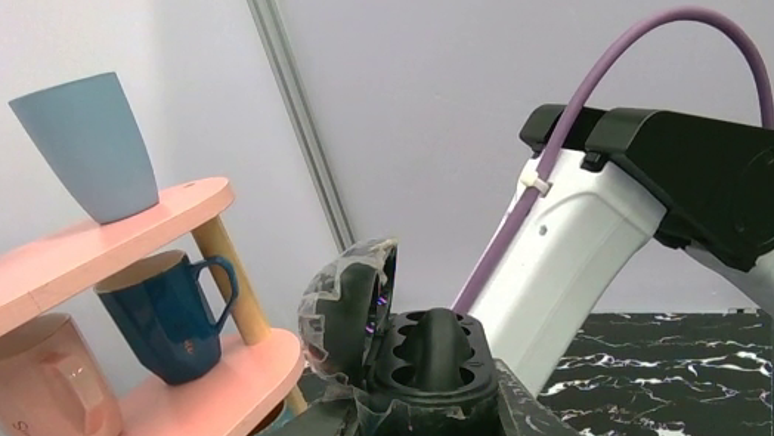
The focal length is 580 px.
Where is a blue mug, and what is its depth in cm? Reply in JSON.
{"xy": [157, 303], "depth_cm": 49.8}
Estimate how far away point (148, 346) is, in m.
0.513
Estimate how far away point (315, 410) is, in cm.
10.5
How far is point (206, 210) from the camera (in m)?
0.445
